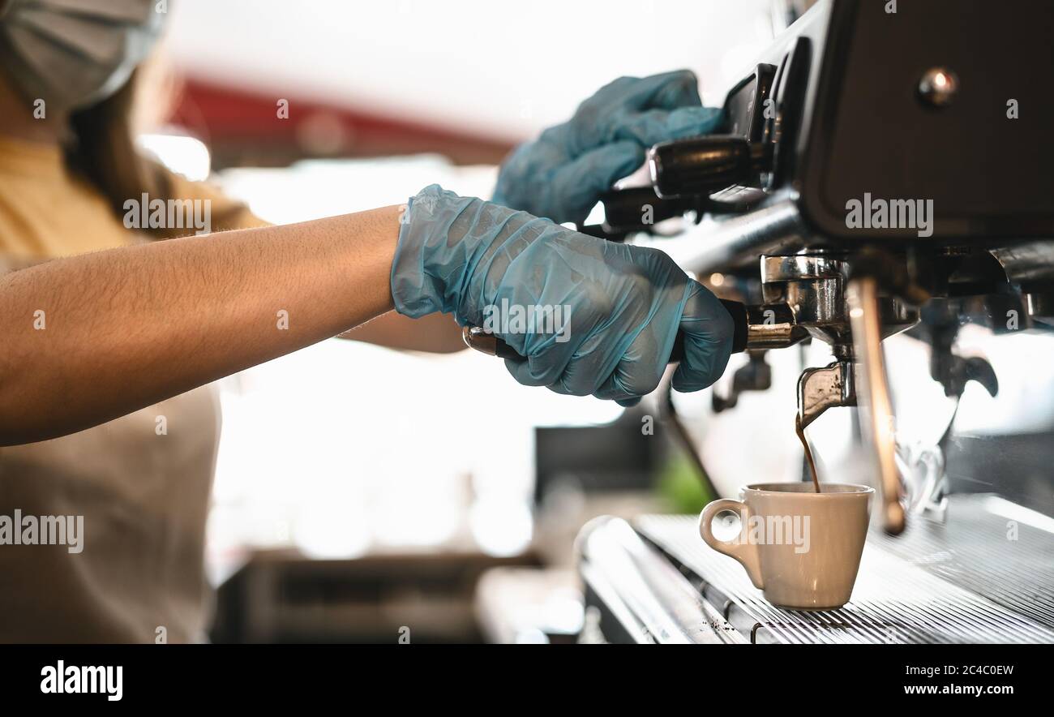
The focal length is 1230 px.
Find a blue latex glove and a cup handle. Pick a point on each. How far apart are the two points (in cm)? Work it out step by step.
Blue latex glove: pixel (568, 285), depth ≈ 62.0 cm
Cup handle: pixel (733, 545), depth ≈ 65.4 cm
Difference in the image plane ≈ 16.2 cm
Depth difference = 65.4 − 62.0 = 3.4 cm
Straight-line distance = √(difference in the image plane² + depth difference²) = √(16.2² + 3.4²) = 16.6 cm
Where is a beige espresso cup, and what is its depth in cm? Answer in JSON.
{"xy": [796, 540], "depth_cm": 62.2}
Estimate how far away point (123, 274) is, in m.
0.601
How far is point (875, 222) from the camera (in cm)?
52.9
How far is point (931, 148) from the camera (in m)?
0.527
